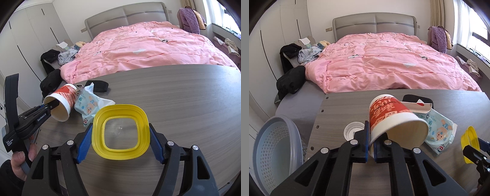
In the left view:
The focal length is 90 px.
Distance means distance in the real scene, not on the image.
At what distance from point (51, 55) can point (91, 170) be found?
1753 mm

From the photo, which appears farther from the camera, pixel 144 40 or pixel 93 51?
pixel 93 51

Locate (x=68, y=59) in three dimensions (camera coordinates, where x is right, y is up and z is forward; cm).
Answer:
(-89.4, 69.4, 127.5)

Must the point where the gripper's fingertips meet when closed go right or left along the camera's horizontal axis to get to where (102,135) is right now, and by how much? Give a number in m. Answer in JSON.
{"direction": "left", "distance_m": 0.025}

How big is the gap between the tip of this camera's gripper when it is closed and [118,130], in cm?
2.5

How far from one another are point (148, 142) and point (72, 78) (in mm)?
635

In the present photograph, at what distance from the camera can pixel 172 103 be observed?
5.84 inches

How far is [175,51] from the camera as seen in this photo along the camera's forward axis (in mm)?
393

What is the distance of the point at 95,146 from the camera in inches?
3.96

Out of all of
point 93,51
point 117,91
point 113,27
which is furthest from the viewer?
point 113,27

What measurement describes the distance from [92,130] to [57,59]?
5.794 ft

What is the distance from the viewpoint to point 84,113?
0.551 ft

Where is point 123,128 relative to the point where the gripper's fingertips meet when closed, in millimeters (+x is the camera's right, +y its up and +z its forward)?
(4, -9, 20)

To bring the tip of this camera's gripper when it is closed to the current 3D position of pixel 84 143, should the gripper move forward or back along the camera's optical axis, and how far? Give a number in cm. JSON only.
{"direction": "back", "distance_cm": 5.1}

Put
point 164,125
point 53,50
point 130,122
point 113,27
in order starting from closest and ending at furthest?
point 164,125 → point 130,122 → point 53,50 → point 113,27

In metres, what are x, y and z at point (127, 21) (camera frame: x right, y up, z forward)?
(0.134, 1.682, 1.429)

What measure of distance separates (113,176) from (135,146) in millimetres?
63

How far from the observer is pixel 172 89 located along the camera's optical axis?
0.167m

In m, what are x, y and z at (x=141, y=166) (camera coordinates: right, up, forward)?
(0.029, -0.091, 0.103)

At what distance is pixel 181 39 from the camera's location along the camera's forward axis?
52.0cm

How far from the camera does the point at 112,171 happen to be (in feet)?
0.356

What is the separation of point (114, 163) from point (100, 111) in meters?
0.082

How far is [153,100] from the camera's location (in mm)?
166

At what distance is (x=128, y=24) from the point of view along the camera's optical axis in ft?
4.863

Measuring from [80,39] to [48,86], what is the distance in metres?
2.064

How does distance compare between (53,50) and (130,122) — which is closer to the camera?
(130,122)

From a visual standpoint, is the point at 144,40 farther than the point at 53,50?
No
